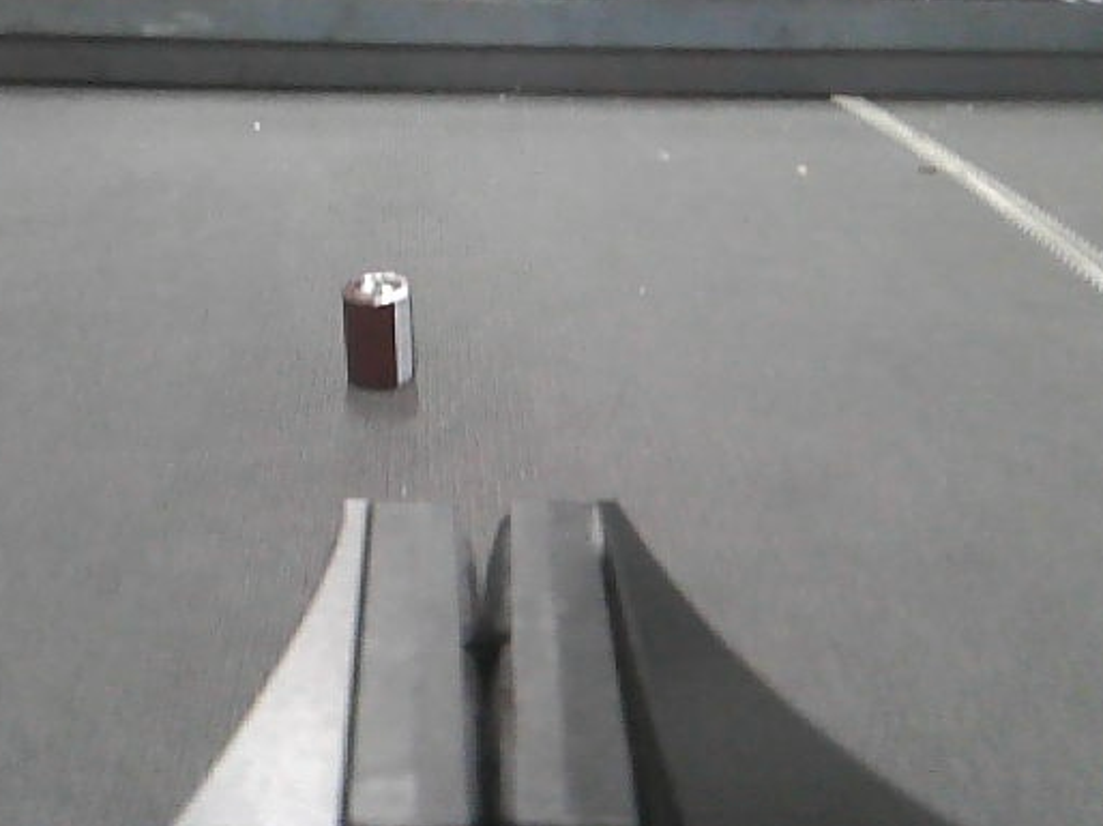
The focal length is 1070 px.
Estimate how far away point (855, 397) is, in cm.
47.2
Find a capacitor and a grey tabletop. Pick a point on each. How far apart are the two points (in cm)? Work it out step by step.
Capacitor: at (378, 333), depth ≈ 45.8 cm
Grey tabletop: at (56, 458), depth ≈ 43.4 cm
Gap in the image plane ≈ 13.6 cm
Depth gap = 45.8 - 43.4 = 2.4 cm
Straight-line distance = sqrt(gap in the image plane^2 + depth gap^2) = sqrt(13.6^2 + 2.4^2) = 13.8 cm
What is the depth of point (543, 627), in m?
0.095
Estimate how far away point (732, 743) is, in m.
0.078
